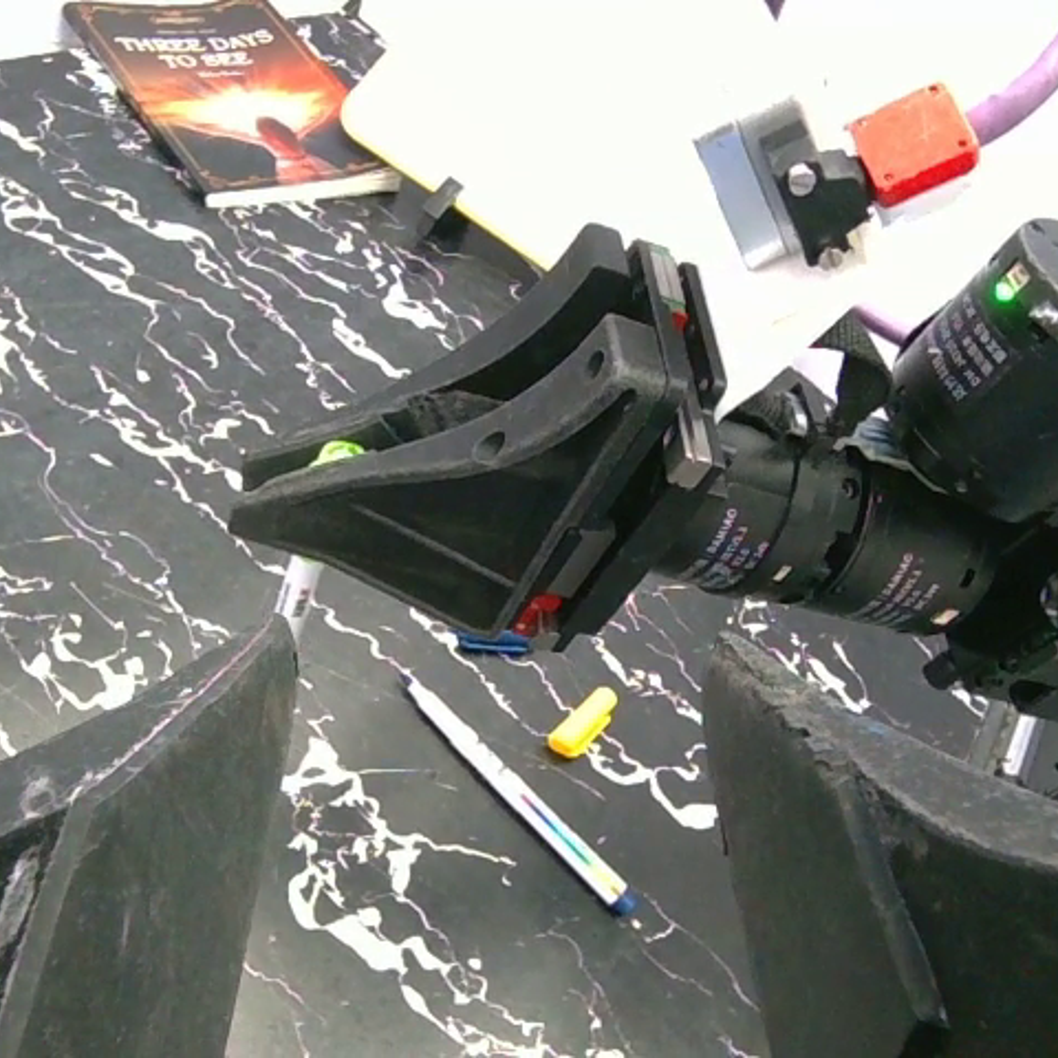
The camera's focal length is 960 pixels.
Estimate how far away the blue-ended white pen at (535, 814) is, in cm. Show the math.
True size ≈ 13.2 cm
Edges: (404, 683), (632, 911)
Apparent size = √((632 − 404)² + (911 − 683)²) = 322 px
Depth = focal length × true size / apparent size = 960 × 13.2 / 322 = 39.4 cm
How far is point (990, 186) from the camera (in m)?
0.62
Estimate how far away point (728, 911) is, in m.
0.41
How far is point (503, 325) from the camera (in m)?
0.25
